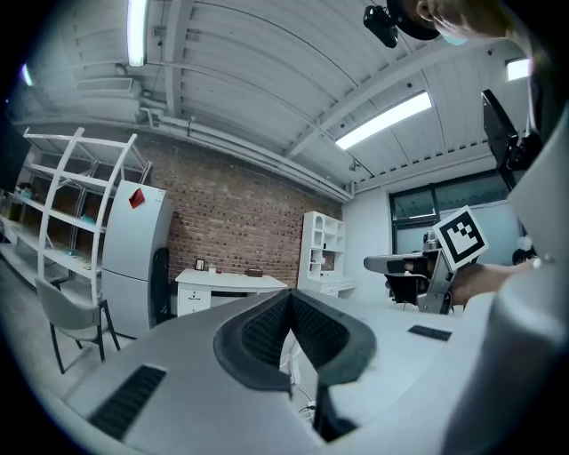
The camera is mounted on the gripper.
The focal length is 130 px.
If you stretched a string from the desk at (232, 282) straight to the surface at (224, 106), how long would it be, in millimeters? 2251 millimeters
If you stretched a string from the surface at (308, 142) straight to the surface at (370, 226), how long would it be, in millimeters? 1999 millimeters
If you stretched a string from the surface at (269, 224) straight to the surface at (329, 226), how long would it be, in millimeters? 1159 millimeters
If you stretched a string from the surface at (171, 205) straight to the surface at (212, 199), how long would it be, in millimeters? 563 millimeters
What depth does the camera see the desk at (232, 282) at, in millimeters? 1347 millimeters
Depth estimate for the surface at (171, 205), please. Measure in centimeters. 125.2 centimeters
